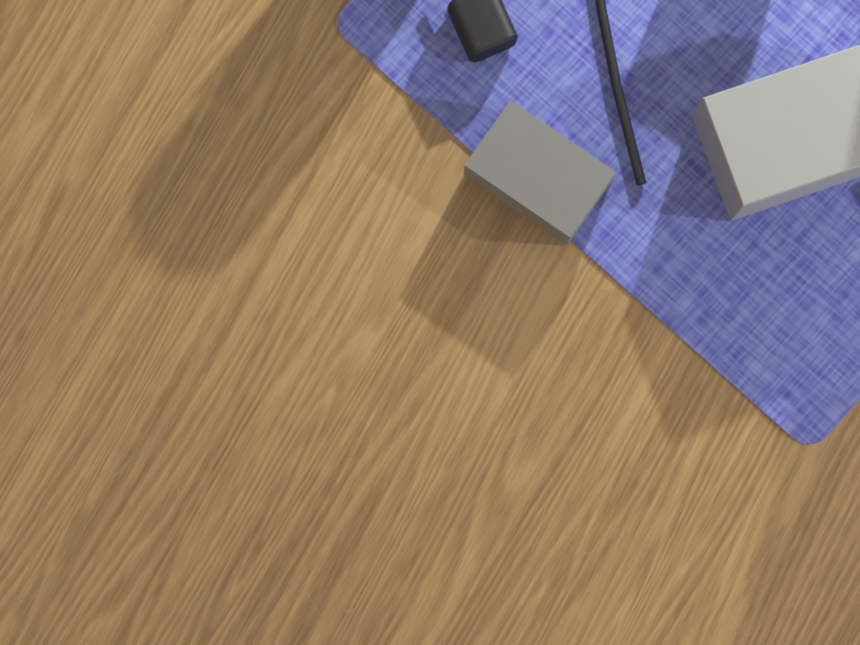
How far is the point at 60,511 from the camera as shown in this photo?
122.1cm

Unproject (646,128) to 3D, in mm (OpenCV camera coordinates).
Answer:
(136, -122, 1251)

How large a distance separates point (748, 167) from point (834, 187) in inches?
3.13

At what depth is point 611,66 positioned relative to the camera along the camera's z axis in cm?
124.9

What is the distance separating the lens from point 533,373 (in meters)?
1.232

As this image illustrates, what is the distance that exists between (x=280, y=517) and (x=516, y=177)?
0.253 meters

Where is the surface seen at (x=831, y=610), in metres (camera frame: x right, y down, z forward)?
(0.245, 0.176, 1.213)

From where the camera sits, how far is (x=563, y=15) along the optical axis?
49.61 inches

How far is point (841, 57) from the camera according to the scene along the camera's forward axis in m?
1.205

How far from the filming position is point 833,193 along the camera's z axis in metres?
1.245

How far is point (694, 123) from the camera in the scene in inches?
49.16

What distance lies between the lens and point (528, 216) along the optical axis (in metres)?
1.233

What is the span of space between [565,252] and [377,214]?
120 millimetres

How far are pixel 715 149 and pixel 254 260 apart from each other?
0.293 meters
